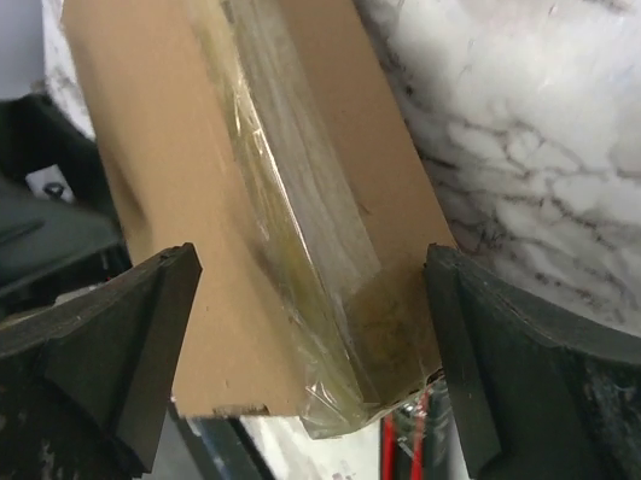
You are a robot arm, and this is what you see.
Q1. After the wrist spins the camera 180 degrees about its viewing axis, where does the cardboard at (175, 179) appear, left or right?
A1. right

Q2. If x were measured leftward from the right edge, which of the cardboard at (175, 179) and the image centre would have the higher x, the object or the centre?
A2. the object

